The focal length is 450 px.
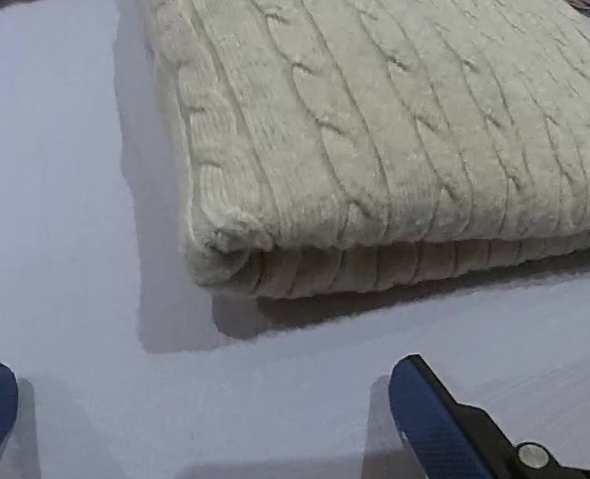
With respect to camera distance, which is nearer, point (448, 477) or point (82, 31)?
point (448, 477)

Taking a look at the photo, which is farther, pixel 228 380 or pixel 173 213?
pixel 173 213

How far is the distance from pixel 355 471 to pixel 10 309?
104mm

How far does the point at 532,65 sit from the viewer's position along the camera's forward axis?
0.435 feet

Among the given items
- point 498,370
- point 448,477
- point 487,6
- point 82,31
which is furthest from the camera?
point 82,31

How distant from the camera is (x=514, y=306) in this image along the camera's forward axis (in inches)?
5.52

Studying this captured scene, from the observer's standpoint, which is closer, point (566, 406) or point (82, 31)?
point (566, 406)

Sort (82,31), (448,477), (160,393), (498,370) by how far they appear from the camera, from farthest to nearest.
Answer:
(82,31) > (498,370) > (160,393) > (448,477)

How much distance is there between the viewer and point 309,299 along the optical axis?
127mm

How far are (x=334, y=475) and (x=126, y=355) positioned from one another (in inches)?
2.47

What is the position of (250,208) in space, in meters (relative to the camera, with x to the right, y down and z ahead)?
(-0.008, -0.006, 0.082)

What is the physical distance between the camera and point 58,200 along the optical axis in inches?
5.14

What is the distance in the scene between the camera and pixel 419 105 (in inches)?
4.09

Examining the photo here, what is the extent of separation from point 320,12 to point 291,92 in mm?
33

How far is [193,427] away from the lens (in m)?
0.10

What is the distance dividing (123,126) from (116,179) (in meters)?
0.03

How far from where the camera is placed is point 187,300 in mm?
121

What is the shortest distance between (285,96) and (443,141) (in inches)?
1.53

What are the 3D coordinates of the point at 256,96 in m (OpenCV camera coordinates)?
(-0.008, -0.031, 0.095)

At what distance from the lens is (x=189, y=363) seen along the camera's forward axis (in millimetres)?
112

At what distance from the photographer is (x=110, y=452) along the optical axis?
9.5 centimetres

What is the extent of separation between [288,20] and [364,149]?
4.3 cm

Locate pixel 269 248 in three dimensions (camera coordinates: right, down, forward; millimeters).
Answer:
(-5, 2, 86)
